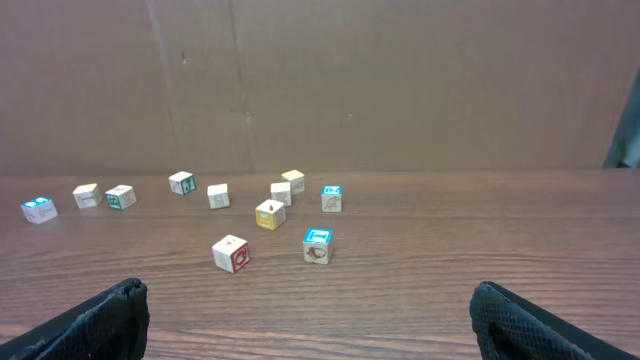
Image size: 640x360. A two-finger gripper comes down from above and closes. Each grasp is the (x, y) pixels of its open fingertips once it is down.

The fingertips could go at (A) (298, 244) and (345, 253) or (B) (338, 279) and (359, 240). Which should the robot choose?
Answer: A

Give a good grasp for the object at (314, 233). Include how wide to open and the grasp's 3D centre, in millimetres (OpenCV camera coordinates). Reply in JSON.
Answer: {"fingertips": [[298, 249], [341, 253]], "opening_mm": 54, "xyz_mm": [3, 90, 400]}

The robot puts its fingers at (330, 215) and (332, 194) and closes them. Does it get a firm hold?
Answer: Yes

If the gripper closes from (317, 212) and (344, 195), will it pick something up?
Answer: Yes

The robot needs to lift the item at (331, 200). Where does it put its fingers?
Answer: [[307, 204], [355, 203]]

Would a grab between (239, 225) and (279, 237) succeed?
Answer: No

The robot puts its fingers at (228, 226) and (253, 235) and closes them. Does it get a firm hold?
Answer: No

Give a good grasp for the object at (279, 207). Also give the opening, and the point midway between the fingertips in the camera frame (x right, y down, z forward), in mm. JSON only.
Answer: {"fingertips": [[254, 213], [294, 223]], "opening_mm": 71, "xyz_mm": [-64, 58, 476]}

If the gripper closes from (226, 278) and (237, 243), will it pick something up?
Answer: Yes

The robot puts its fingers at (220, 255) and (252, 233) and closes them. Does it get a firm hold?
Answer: No

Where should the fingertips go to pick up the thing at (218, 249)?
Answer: [[222, 273], [250, 250]]

